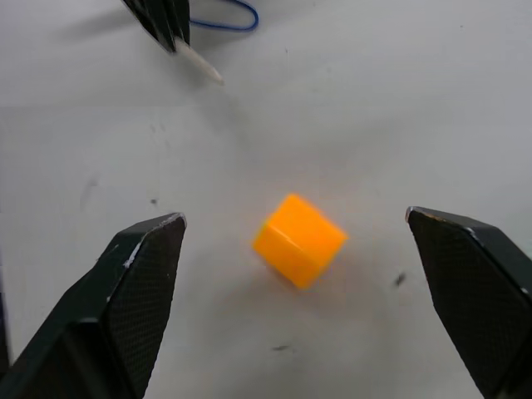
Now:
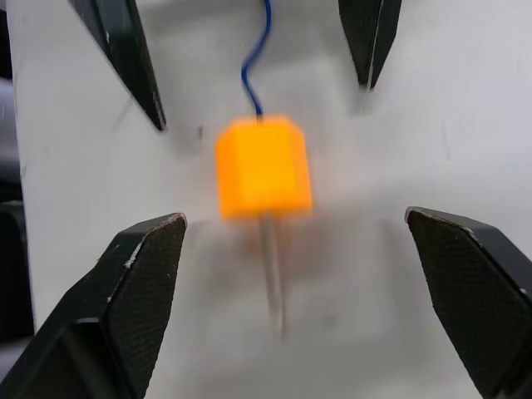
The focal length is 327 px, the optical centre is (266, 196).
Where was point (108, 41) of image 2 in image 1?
moved
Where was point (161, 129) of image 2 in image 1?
moved
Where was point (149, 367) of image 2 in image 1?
on the gripper
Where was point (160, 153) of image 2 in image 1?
hidden
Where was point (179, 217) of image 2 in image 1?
on the gripper
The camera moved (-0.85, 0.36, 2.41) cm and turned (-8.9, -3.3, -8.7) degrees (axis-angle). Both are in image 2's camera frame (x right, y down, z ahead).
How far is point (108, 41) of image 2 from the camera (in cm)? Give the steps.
In image 1: it moved, so can't triangulate
Depth ≈ 9.9 cm
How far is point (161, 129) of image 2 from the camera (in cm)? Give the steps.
In image 1: it moved, so can't triangulate
Depth ≈ 11.0 cm
